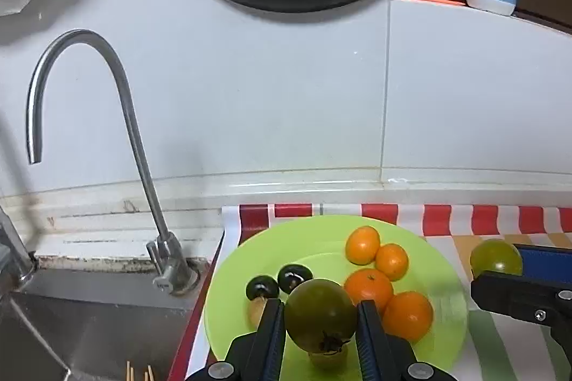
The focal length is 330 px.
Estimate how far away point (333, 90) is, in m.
0.305
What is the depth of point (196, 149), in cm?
33.7
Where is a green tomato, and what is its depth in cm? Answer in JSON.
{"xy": [495, 254], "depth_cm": 13.6}
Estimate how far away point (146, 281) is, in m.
0.324
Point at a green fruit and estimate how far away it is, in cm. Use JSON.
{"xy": [319, 310], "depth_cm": 11.3}
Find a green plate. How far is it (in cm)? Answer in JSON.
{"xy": [313, 241], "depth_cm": 33.0}
